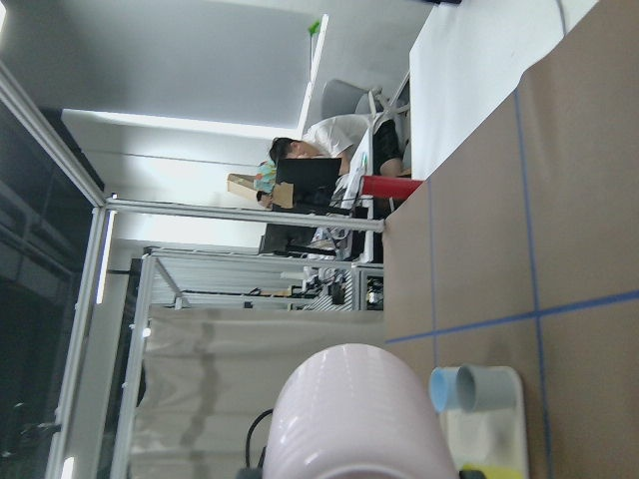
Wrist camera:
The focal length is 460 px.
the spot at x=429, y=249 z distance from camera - 116.9 centimetres.
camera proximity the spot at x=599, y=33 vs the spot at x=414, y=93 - The spot at x=599, y=33.
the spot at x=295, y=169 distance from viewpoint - 228.8 centimetres.
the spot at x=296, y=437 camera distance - 14.1 centimetres.
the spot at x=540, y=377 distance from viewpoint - 70.5 centimetres.
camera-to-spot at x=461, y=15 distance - 132.3 centimetres.
